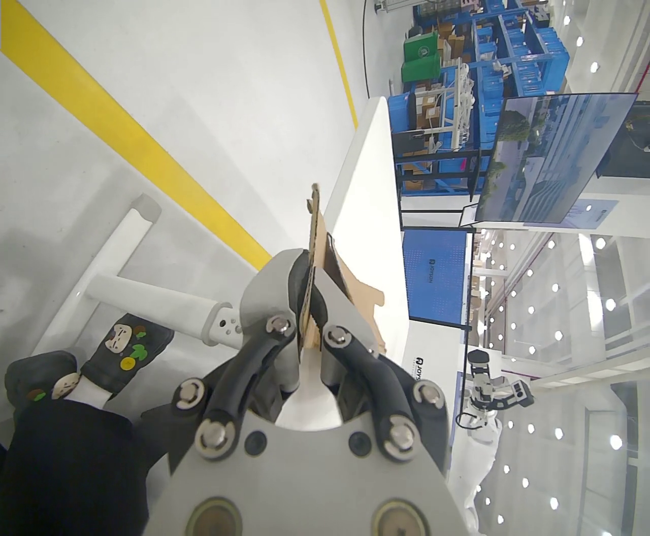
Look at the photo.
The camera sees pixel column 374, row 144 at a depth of 0.26 m.
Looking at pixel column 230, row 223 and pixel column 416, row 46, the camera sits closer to pixel column 230, row 223.
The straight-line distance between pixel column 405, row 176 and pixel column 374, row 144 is 2.89 m.
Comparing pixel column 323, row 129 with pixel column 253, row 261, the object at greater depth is pixel column 323, row 129.
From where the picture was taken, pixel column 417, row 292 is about 3.62 m away.
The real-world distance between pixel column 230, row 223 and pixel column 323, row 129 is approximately 0.97 m.
